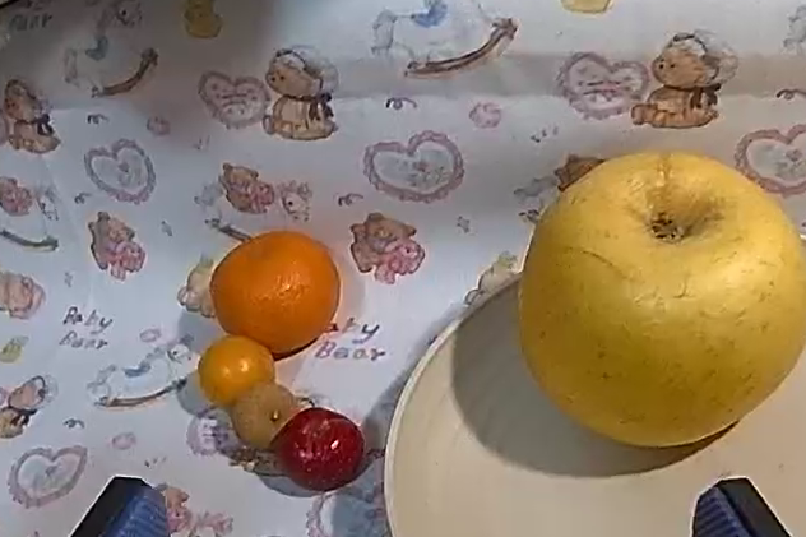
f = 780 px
What depth does the camera see the yellow apple near 670,281 at in cm?

About 19.1 centimeters.

What's the depth to the red fruit near 322,448 in cm?

About 24.0 centimeters.

Jaw opening for the red fruit near 322,448 in cm?

About 2.7 centimeters.

What does the yellow apple near 670,281 measure across in cm?

About 8.4 centimeters.

is the small orange near 279,281 thinner than 12 centimeters across

Yes.

How far does the camera sit from the small orange near 279,281 in cm?

About 28.7 centimeters.

